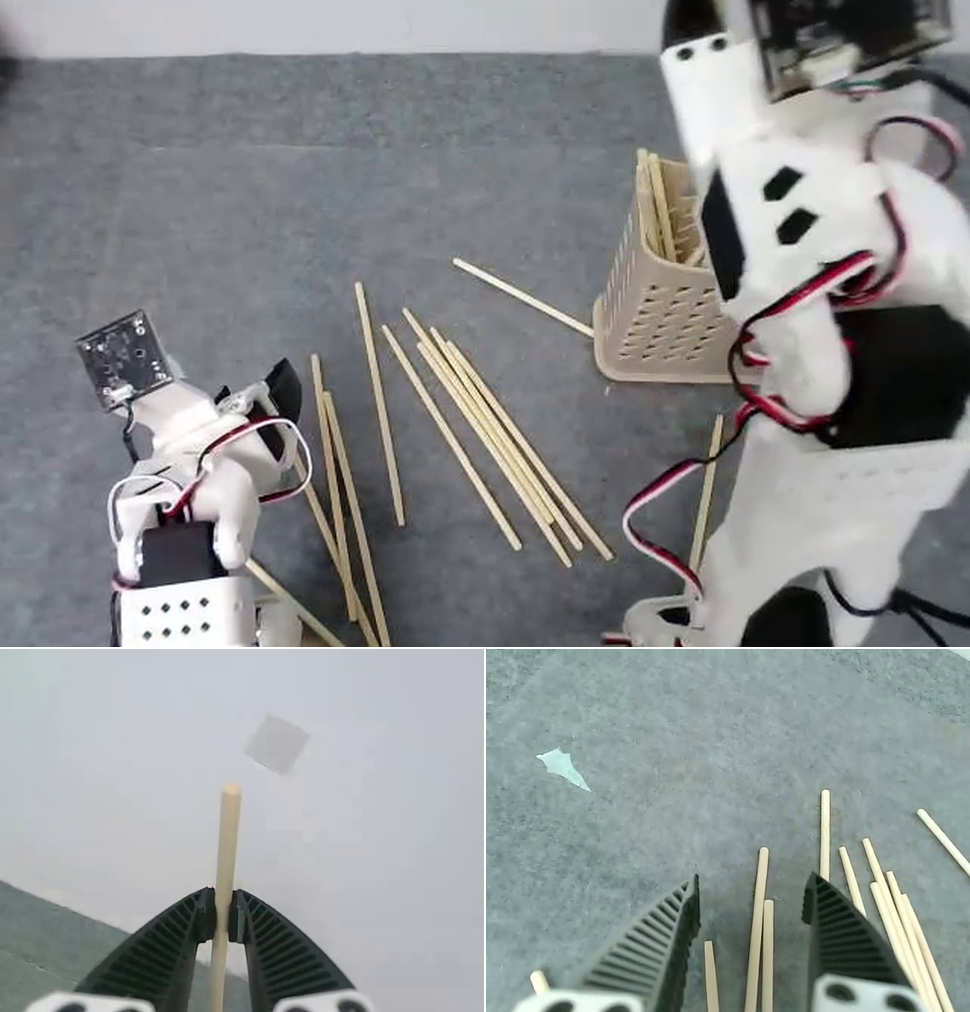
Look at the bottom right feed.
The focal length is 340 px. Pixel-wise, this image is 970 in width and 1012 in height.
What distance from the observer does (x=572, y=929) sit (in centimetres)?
14.9

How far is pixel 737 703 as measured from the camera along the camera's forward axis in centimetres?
20.2

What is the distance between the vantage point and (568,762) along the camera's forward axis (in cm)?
16.6

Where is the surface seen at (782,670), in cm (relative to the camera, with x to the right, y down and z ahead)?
(3.8, -10.0, 21.8)

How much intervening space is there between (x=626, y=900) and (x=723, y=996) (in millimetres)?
62

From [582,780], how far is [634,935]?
0.318ft

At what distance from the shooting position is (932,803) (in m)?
0.223

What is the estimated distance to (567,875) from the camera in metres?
0.153

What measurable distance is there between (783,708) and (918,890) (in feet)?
0.445

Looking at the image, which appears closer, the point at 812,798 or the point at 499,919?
the point at 499,919

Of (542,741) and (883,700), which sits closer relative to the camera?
(542,741)

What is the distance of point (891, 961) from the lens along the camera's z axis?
0.084 meters

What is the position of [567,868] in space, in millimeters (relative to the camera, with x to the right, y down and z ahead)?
(-69, 18, 154)

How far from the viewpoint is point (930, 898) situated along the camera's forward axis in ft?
0.674

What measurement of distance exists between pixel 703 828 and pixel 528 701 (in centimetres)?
10.6

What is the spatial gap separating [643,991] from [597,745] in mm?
130

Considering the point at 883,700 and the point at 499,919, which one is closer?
the point at 499,919

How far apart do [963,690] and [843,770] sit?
0.133m

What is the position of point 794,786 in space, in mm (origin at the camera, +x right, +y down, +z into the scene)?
(43, -24, 199)

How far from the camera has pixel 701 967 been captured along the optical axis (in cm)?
15.8

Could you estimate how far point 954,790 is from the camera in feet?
0.754
